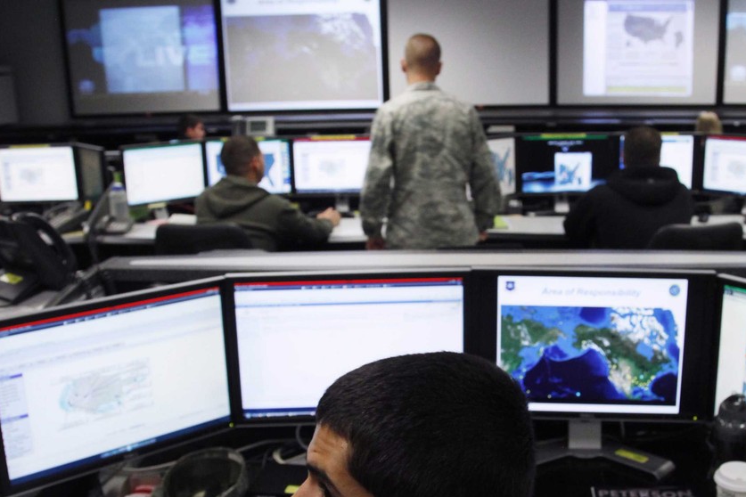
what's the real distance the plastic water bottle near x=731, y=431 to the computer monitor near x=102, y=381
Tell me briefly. Roughly 1.21 metres.
